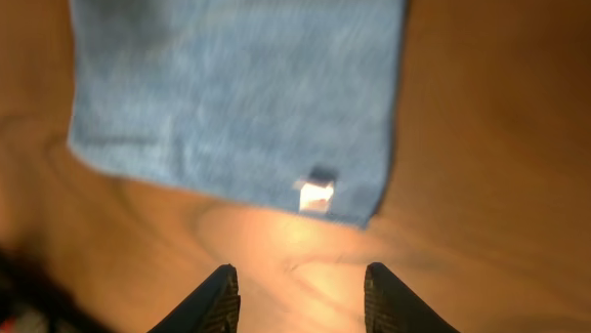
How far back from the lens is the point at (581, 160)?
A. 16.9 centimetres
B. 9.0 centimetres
A. 16.9 centimetres
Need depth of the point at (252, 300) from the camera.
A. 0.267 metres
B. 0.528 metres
A. 0.267 metres
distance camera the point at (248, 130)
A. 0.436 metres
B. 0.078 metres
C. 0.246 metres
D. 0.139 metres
C. 0.246 metres
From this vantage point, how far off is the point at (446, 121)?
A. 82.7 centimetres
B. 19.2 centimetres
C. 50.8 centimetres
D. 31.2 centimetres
B. 19.2 centimetres
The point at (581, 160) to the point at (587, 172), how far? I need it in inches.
0.3 inches
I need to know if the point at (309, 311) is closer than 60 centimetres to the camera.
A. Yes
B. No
A. Yes
